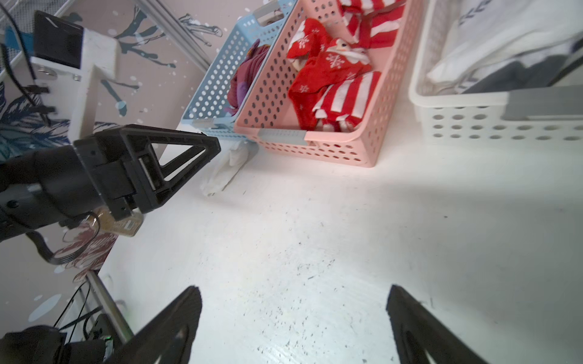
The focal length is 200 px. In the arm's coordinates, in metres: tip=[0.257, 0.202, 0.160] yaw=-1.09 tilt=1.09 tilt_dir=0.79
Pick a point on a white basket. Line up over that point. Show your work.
White basket: pixel (495, 119)
Going straight down, the gripper lands at: (366, 306)
Error right in the image ≈ 0.138 m
Error up in the image ≈ 0.123 m
Image right, in the arm's axes = (cos(yaw), sin(yaw)) = (cos(-1.09), sin(-1.09)) = (0.462, -0.887)
Image up, in the arm's axes = (-sin(yaw), cos(yaw)) = (0.887, 0.462)
Move = error right × image right + error up × image up = 0.138 × (0.462, -0.887) + 0.123 × (0.887, 0.462) = (0.173, -0.066) m
Goal = tip + move = (0.257, 0.202) + (0.173, -0.066) = (0.430, 0.136) m
Length of the move = √(0.173² + (-0.066)²) = 0.185 m
Lined up before moving (within 0.02 m)? 0.185 ≥ 0.02, so no
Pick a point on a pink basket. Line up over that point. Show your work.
Pink basket: pixel (266, 122)
Going straight down, the gripper lands at: (366, 306)
Error right in the image ≈ -0.120 m
Error up in the image ≈ 0.263 m
Image right, in the arm's axes = (cos(yaw), sin(yaw)) = (cos(-1.09), sin(-1.09)) = (0.462, -0.887)
Image up, in the arm's axes = (-sin(yaw), cos(yaw)) = (0.887, 0.462)
Move = error right × image right + error up × image up = -0.120 × (0.462, -0.887) + 0.263 × (0.887, 0.462) = (0.178, 0.228) m
Goal = tip + move = (0.257, 0.202) + (0.178, 0.228) = (0.435, 0.430) m
Length of the move = √(0.178² + 0.228²) = 0.289 m
Lined up before moving (within 0.02 m)? 0.289 ≥ 0.02, so no
